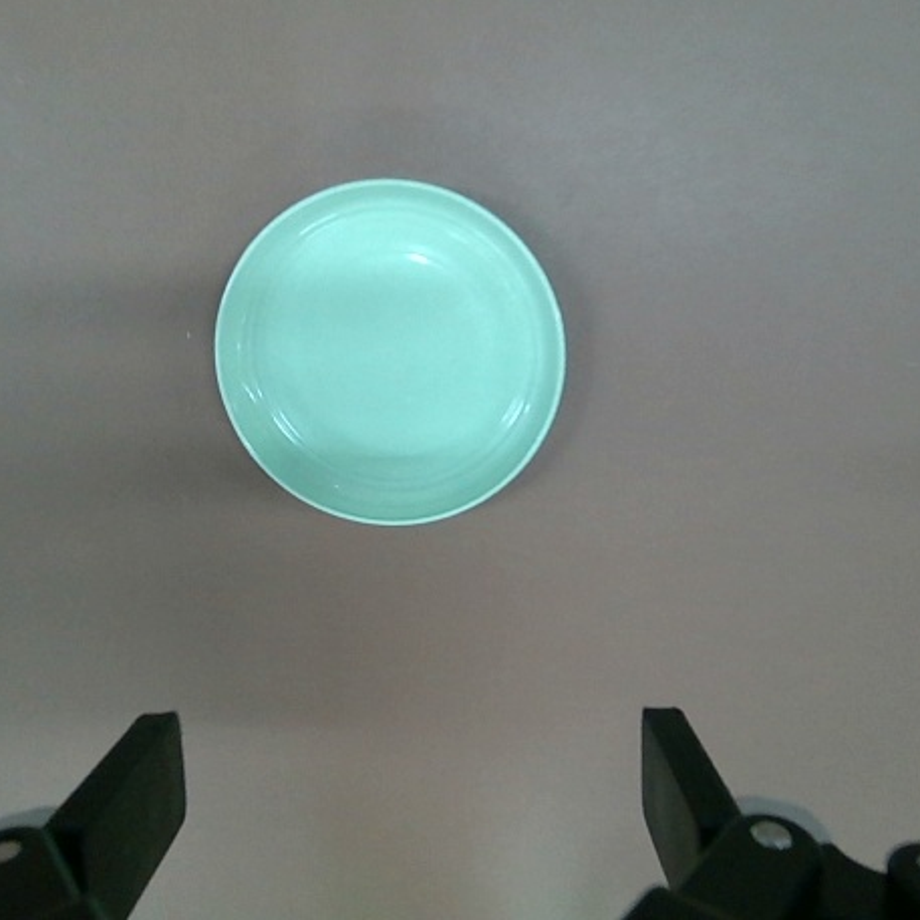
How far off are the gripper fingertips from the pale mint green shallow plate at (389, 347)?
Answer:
About 32 centimeters straight-line.
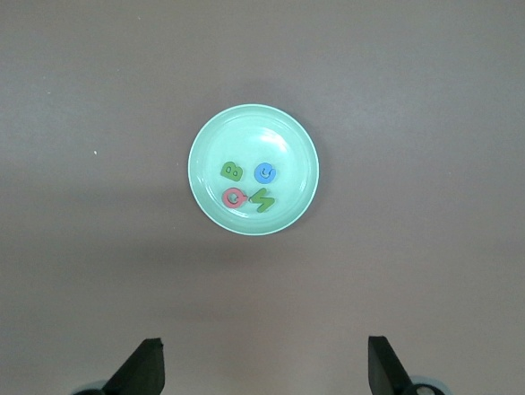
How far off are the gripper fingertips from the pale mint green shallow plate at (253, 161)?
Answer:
About 41 centimeters straight-line.
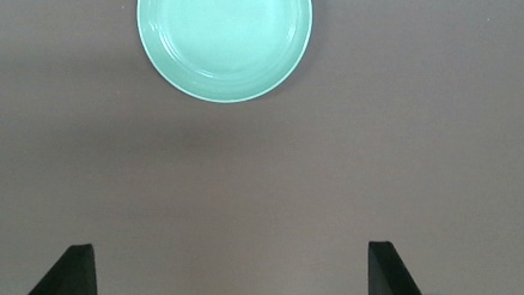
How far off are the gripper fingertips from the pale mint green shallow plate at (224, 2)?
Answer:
About 41 centimeters straight-line.
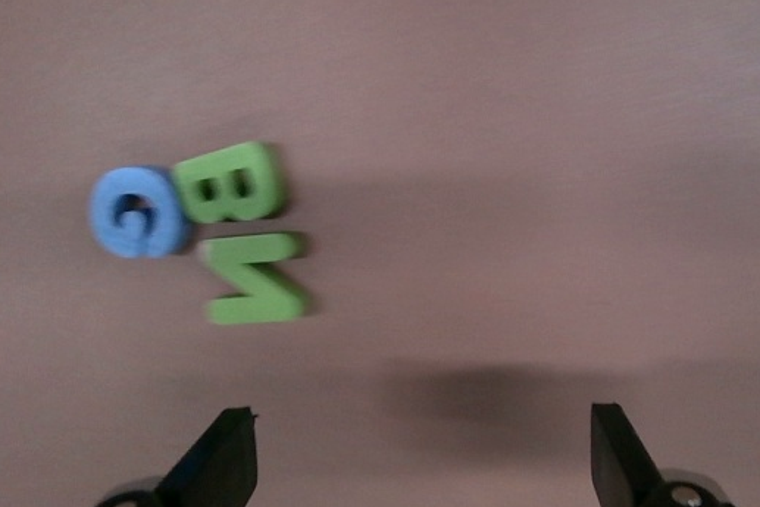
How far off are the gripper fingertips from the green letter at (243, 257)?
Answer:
About 8 centimeters straight-line.
